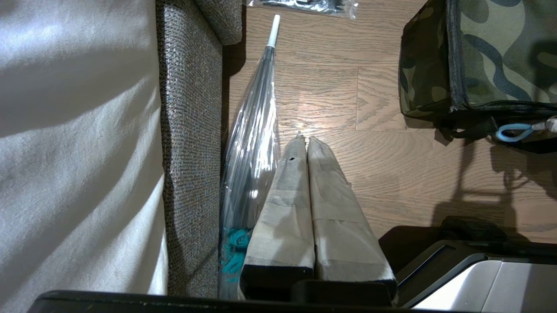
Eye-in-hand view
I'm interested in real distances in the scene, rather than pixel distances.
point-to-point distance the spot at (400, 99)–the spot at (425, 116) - 0.060 metres
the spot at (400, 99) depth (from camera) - 0.569 metres
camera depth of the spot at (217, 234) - 0.458 metres
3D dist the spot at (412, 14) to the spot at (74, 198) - 0.665 metres
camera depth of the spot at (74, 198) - 0.149 metres
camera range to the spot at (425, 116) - 0.542 metres
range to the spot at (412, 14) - 0.580 metres
